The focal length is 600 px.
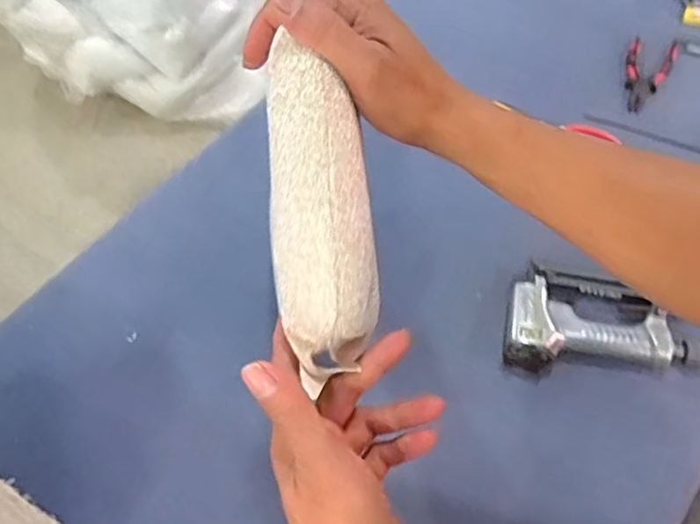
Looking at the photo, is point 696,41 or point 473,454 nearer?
point 473,454

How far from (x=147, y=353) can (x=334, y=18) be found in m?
0.532

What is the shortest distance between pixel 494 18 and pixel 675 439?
0.723m

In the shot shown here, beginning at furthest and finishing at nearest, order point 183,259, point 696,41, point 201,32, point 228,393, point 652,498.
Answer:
point 201,32, point 696,41, point 183,259, point 228,393, point 652,498

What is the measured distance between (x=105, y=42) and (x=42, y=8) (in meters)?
0.179

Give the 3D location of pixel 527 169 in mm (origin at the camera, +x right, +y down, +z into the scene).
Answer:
(99, -52, 337)

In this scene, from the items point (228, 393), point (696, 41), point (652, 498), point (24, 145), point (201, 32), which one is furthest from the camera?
point (24, 145)

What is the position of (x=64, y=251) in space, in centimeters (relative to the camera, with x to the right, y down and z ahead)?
(-88.3, -3.1, 186.8)

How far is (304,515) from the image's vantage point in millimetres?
277

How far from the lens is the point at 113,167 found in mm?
1986

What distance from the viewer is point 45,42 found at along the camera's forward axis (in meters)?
1.855

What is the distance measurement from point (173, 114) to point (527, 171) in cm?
187.4

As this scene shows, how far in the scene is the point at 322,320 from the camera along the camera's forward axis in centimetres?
30.7

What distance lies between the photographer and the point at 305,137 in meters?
0.306

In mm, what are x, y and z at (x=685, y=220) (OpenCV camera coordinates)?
(176, -22, 316)

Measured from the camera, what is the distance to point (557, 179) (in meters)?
0.336

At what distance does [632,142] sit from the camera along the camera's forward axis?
2.771ft

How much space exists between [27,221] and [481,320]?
169.1 centimetres

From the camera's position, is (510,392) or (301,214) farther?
(510,392)

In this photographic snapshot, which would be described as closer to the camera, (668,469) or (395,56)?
(395,56)

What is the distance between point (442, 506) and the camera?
0.606 meters

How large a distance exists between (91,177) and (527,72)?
60.32 inches

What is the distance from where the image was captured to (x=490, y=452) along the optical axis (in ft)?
2.080
